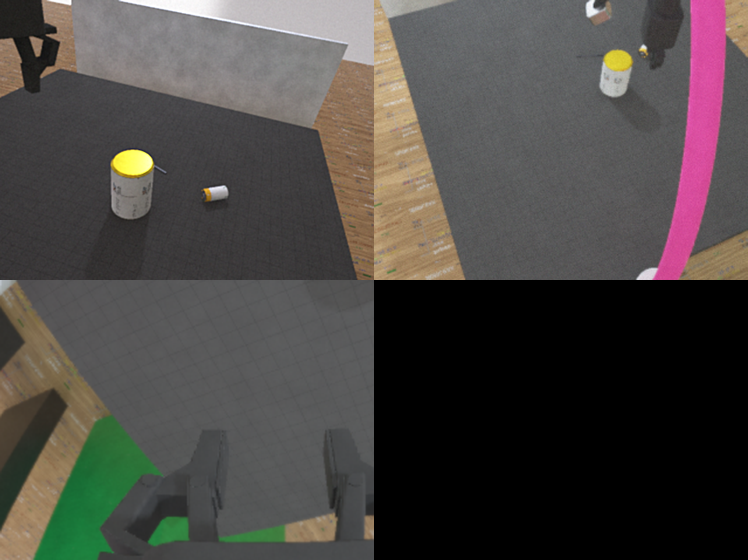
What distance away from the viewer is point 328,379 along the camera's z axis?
0.465 meters

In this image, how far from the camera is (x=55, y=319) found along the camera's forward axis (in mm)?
483

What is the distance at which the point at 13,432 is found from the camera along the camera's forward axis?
1370 mm

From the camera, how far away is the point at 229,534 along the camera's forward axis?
726 mm

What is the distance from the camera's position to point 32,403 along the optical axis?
148.7 centimetres

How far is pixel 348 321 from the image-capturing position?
409 millimetres

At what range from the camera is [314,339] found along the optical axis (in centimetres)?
43.3
